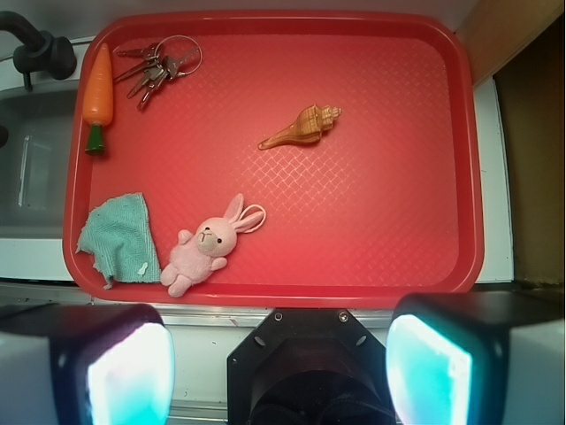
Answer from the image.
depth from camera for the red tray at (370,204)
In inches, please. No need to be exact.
I'd say 11 inches.
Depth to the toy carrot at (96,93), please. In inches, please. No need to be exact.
The camera is 12 inches from the toy carrot at (96,93).
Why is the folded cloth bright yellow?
The cloth isn't yellow; it's a teal or light turquoise color.
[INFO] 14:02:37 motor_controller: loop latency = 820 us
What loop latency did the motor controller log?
The motor controller logged a loop latency of 820 us.
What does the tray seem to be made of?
Plastic, by the look of it.
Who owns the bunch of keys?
Can't tell from the photo.
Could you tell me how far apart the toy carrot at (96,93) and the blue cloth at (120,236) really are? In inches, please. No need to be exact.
My estimate is 6 inches.
